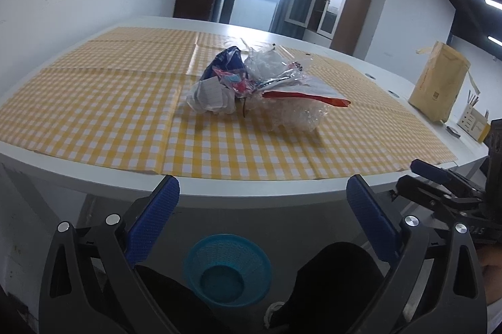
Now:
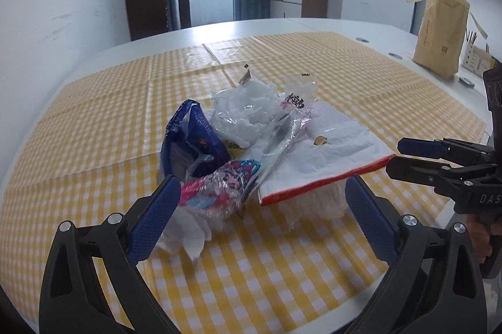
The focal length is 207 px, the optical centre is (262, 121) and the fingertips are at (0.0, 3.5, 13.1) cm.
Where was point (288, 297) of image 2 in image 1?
[259, 160]
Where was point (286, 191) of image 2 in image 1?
[279, 92]
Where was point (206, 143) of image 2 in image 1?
[238, 69]
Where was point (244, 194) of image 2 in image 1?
[254, 89]
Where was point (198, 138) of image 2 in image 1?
[233, 67]
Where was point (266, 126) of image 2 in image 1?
[276, 75]
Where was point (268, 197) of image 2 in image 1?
[268, 92]
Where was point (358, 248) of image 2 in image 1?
[315, 156]
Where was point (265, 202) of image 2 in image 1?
[264, 96]
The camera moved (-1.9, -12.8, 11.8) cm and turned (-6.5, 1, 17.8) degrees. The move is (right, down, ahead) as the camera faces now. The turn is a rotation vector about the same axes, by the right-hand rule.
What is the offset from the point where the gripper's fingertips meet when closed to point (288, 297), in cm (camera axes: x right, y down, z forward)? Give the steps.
In image 1: (259, 160)
Lens distortion: too large to triangulate
Depth ~ 12.3 cm
Right of the camera ~ 2.1 cm
Down from the camera ~ 14.6 cm
From the fingertips = (right, down, depth) - fingertips = (2.1, 14.6, 12.3) - (0.0, 3.5, 13.1) = (2.1, 11.1, -0.8) cm
Would the fingertips close on that exact spot? no
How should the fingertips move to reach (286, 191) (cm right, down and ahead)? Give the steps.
In image 1: (279, 92)
Lens distortion: small
Corrected for the turn = (279, 92) rotated by (6.5, -1, -17.8) degrees = (262, 65)
Parallax in y = 65 - 191 = -126 px
Pixels from centre = 65 - 121 = -56 px
Depth = (focal length * move down - pixels from centre * move ahead) / parallax = (207 * (-12.8) - (-56) * 11.8) / (-126) = (-2649.6 - (-660.8)) / (-126) = -1988.8 / (-126) = 15.8 cm
Right of the camera ~ 1.9 cm
Down from the camera ~ 5.6 cm
From the fingertips = (right, down, depth) - fingertips = (1.9, 5.6, 15.8) - (0.0, 3.5, 13.1) = (1.9, 2.1, 2.7) cm
Would the fingertips close on that exact spot? no
